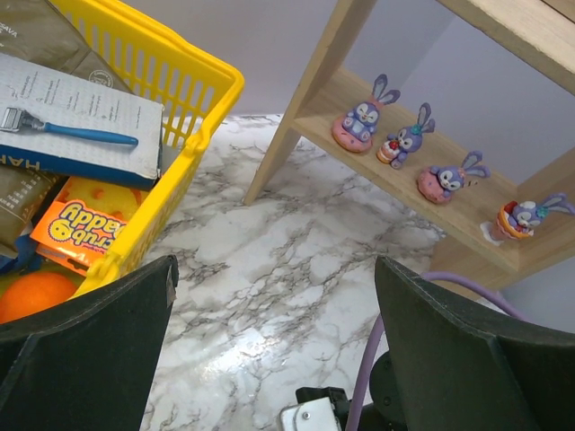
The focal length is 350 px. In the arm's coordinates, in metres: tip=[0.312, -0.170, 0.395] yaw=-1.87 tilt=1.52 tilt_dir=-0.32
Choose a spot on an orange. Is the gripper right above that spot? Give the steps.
Orange: pixel (36, 296)
Spot straight below the gripper: (173, 405)
Gap right in the picture ~ -0.168 m
Gap up in the picture ~ 0.082 m
Picture right, in the arm's axes = (cos(yaw), sin(yaw)) = (cos(-1.87), sin(-1.87)) = (-0.295, -0.956)
Picture up, in the arm's axes = (-sin(yaw), cos(yaw)) = (0.956, -0.295)
Move = gap right * picture right + gap up * picture up = -0.168 * (-0.295, -0.956) + 0.082 * (0.956, -0.295) = (0.128, 0.136) m
Target = tip + move = (0.312, -0.170) + (0.128, 0.136) = (0.440, -0.034) m
Length of the move = sqrt(0.128**2 + 0.136**2) = 0.187 m
Lined up (within 0.02 m)? 0.187 >= 0.02, so no
